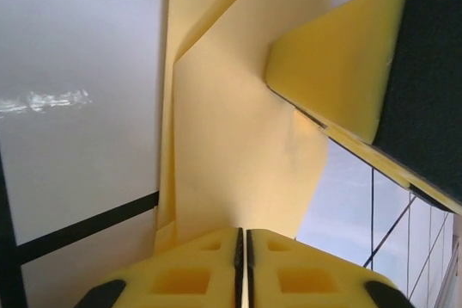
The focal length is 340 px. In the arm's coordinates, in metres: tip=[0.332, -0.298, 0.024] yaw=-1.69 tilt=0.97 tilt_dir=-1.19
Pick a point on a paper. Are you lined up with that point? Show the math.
Paper: pixel (225, 136)
Going straight down, the gripper lands at: (209, 232)
Offset right in the image ~ 0.007 m
Offset up in the image ~ 0.028 m
Image right, in the arm's axes = (cos(yaw), sin(yaw)) = (cos(-1.69), sin(-1.69)) = (-0.119, -0.993)
Image up, in the arm's axes = (-sin(yaw), cos(yaw)) = (0.993, -0.119)
Move = offset right * image right + offset up * image up = 0.007 * (-0.119, -0.993) + 0.028 * (0.993, -0.119) = (0.027, -0.010) m
Target = tip + move = (0.332, -0.298) + (0.027, -0.010) = (0.359, -0.308) m
Length of the move = sqrt(0.027**2 + (-0.010)**2) = 0.029 m
Lined up (within 0.02 m)? 0.029 >= 0.02, so no
